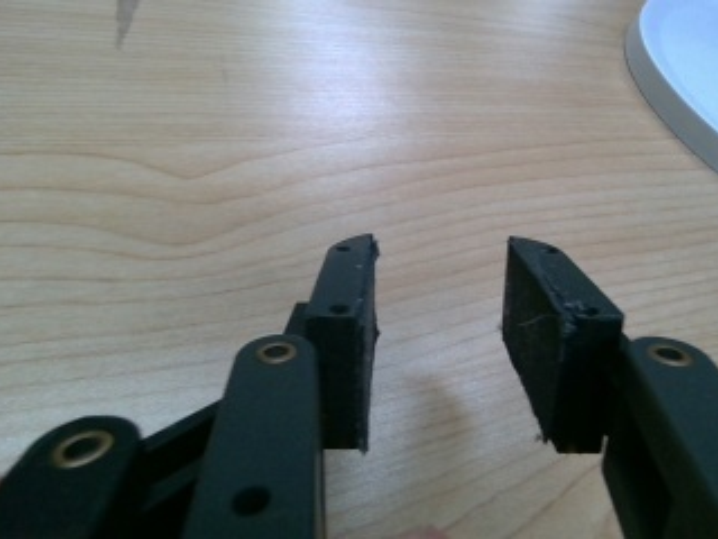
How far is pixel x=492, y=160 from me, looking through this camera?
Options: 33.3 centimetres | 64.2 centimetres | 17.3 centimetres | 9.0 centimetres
17.3 centimetres

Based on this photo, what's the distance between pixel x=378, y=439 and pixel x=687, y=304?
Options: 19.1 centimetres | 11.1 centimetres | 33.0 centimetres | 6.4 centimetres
11.1 centimetres

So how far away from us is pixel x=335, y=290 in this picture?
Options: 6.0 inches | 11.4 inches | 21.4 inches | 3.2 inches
3.2 inches

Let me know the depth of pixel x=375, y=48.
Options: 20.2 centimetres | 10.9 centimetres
20.2 centimetres

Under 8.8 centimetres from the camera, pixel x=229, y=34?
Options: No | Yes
No

